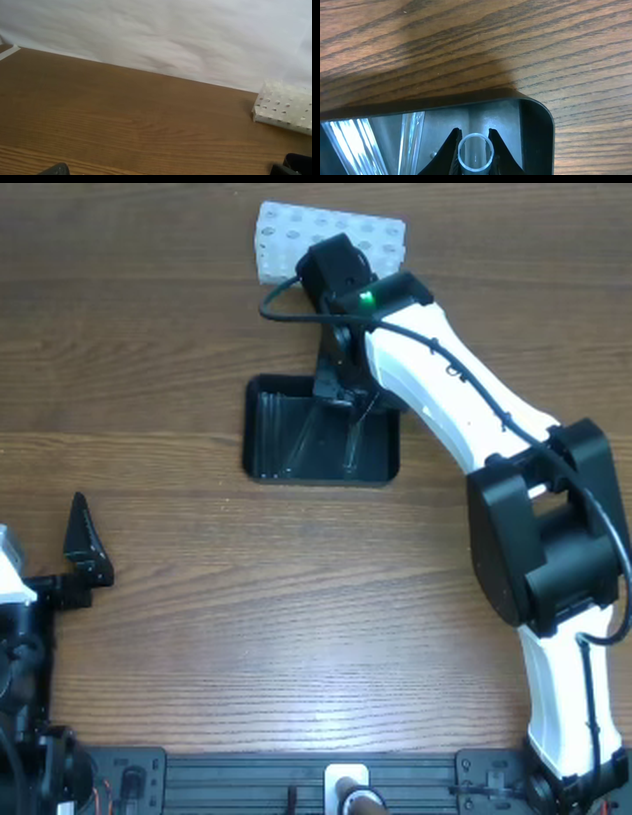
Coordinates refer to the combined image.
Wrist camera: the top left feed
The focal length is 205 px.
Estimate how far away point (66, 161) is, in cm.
30.7
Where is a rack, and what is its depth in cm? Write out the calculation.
Location: (298, 110)
Edges: (296, 131), (307, 90)
Size in pixels = √((307 - 296)² + (131 - 90)²) = 42 px
True size ≈ 9.8 cm
Depth = focal length × true size / size in pixels = 205 × 9.8 / 42 = 47.8 cm
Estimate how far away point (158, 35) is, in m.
0.59
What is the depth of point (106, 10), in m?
0.56
